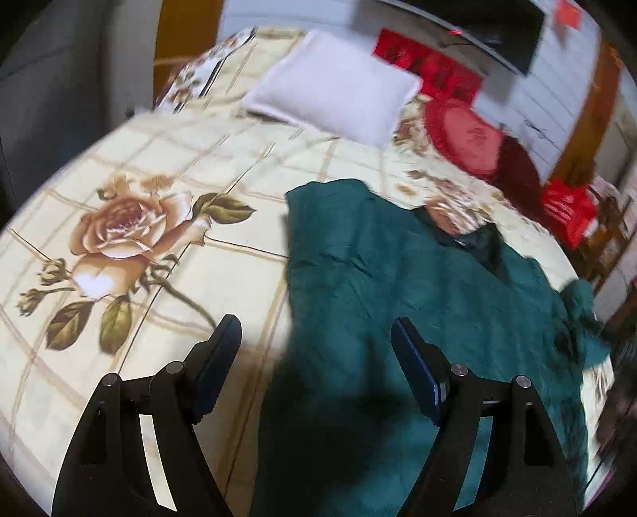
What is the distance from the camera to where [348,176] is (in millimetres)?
399

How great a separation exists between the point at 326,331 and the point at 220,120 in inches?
21.23

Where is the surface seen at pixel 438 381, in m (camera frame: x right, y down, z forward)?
(0.040, 0.039, 0.066)

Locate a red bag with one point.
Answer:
(565, 211)

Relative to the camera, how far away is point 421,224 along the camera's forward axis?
0.965 feet

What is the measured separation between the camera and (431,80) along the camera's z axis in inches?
28.76

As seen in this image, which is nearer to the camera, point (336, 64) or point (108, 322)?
point (108, 322)

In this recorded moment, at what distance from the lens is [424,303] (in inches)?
7.05

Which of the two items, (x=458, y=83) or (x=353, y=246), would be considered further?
(x=458, y=83)

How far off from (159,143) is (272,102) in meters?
0.315

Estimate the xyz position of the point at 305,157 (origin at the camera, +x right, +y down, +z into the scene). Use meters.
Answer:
(-0.017, -0.189, 0.414)

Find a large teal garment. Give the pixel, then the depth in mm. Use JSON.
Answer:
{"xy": [398, 278], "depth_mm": 189}

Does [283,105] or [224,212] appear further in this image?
[283,105]

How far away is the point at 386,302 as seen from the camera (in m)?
0.172

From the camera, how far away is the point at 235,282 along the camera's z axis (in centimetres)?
21.3

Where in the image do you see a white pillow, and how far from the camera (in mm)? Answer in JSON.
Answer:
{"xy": [335, 88], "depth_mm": 523}

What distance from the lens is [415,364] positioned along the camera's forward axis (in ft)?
0.269

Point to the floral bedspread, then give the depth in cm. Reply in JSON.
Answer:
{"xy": [139, 239], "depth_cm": 21.6}

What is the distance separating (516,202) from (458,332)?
1.057m

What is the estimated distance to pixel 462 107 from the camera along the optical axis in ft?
2.443

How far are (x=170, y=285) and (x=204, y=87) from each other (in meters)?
0.683
